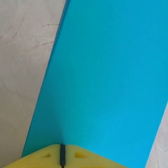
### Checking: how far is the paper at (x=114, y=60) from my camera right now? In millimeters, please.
100mm

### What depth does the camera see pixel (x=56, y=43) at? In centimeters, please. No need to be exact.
8cm

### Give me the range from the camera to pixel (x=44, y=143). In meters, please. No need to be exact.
0.09m

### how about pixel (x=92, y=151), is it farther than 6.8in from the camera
no

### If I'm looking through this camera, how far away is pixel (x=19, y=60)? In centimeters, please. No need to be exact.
7cm

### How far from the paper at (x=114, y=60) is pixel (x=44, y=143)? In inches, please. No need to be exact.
2in

